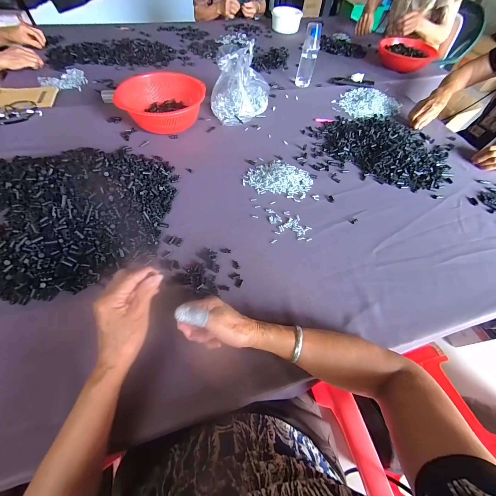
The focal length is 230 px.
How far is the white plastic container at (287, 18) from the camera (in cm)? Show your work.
Edges: (271, 14), (302, 14)
True span ≈ 17.3 cm
Span in the image = 302 − 271 = 31 px
Depth = focal length × true span ÷ span in the image = 230 × 17.3 ÷ 31 = 128.4 cm
